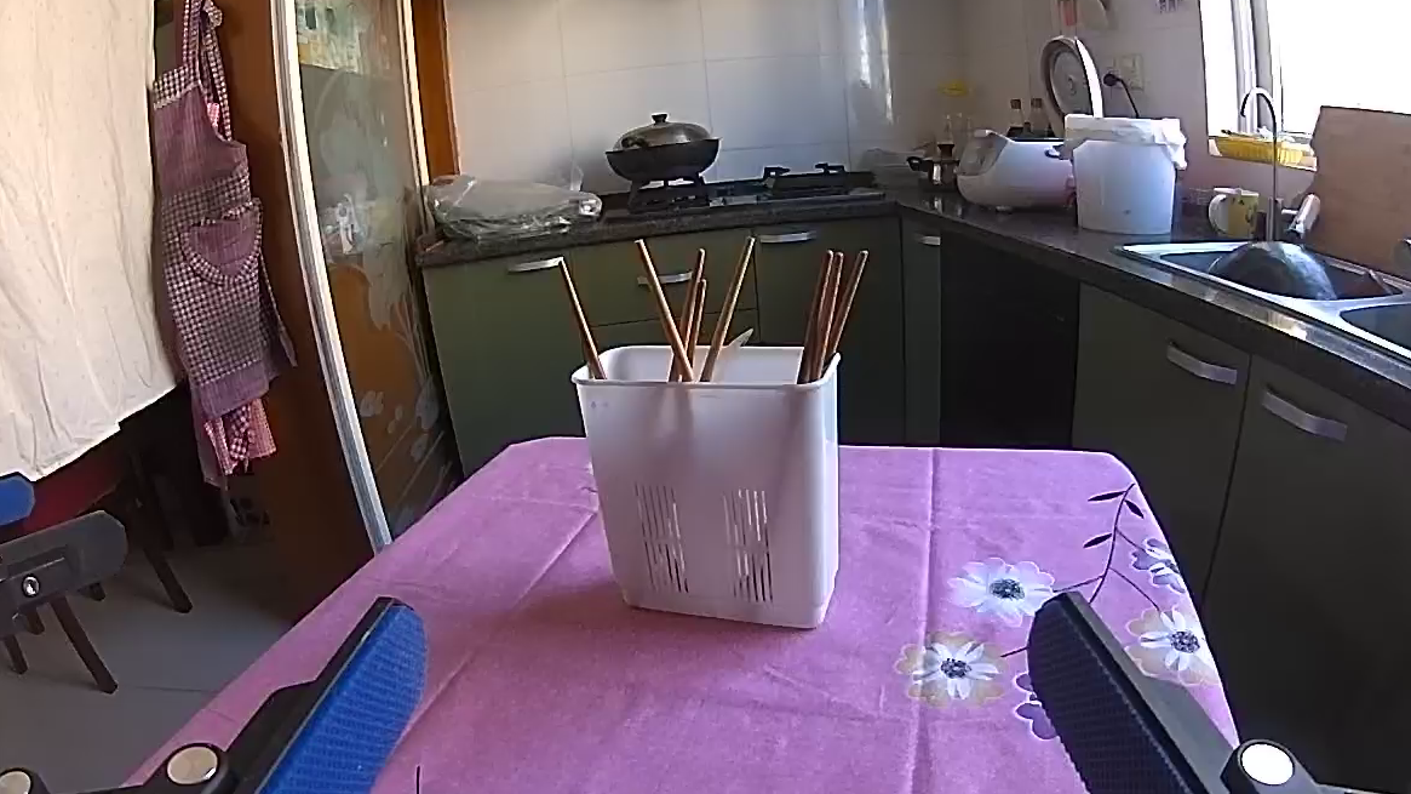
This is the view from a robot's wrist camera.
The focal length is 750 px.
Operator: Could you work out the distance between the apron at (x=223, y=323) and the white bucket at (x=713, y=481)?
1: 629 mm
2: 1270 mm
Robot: 2: 1270 mm
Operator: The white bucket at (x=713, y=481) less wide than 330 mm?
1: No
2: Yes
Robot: 2: Yes
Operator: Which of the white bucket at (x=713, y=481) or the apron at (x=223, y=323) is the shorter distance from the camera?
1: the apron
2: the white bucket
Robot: 2: the white bucket
